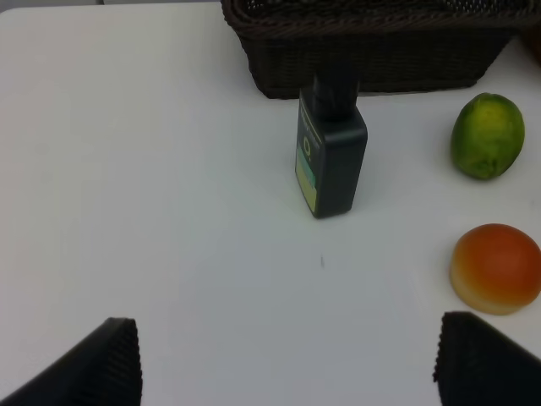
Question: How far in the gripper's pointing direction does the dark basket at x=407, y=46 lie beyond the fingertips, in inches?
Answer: The forward offset of the dark basket at x=407, y=46 from the gripper's fingertips along the gripper's axis is 15 in.

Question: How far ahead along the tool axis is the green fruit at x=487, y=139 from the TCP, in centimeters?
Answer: Measured along the approach axis, the fingertips are short of the green fruit at x=487, y=139 by 31 cm.

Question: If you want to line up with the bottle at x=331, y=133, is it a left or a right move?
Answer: Horizontally, the bottle at x=331, y=133 is offset from the gripper to the right.

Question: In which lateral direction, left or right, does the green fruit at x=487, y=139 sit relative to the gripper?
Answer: The lateral correction needed for the green fruit at x=487, y=139 is to the right.

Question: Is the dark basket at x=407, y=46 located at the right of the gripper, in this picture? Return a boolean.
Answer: True

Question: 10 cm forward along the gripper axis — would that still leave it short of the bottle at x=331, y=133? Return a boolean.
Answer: True

